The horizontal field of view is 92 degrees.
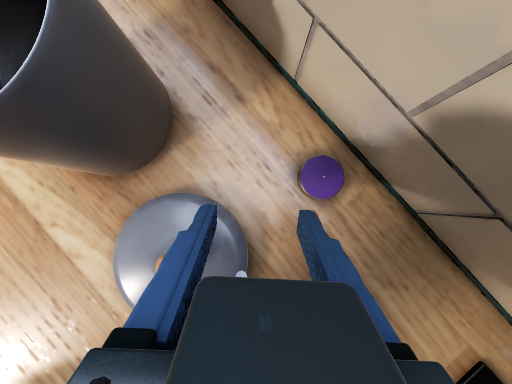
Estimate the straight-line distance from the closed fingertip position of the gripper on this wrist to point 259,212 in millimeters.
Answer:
53

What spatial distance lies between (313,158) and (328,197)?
0.035 meters

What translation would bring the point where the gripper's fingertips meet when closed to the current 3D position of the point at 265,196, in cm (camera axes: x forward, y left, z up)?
(5.4, -0.7, 1.4)

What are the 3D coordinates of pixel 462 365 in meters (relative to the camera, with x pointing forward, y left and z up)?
(0.216, -0.179, -0.150)

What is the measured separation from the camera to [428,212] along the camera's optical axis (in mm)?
196

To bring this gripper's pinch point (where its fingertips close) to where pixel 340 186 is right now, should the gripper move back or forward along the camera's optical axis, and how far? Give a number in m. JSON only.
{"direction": "forward", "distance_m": 0.039}

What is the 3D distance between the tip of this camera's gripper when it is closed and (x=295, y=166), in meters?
0.076

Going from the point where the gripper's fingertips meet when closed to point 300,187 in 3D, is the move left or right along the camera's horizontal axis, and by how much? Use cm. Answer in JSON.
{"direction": "right", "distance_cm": 3.7}

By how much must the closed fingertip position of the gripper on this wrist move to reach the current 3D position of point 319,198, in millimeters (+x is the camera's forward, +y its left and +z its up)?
(39, -52, 12)

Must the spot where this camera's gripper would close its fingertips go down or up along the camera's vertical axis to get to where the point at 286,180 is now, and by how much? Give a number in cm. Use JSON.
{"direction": "up", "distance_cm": 2.8}

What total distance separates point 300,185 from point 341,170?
36mm

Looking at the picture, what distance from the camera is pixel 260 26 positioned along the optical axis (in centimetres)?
19.5

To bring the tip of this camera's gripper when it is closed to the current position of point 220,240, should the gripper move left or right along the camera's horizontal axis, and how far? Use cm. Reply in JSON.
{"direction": "left", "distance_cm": 2.9}

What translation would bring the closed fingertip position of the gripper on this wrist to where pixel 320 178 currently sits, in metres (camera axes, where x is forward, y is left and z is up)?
(0.039, -0.053, 0.029)

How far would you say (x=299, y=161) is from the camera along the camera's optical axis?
0.223 metres

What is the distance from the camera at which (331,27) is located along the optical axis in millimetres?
136

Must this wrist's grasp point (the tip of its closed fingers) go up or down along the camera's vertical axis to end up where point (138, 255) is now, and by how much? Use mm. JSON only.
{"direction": "down", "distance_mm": 32}

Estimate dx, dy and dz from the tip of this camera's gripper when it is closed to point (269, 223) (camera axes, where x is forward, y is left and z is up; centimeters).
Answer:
(5.3, -1.1, -1.0)

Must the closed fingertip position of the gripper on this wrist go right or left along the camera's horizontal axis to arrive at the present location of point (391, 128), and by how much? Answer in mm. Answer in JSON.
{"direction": "right", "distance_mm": 84}

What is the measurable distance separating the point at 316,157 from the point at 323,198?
3.5cm
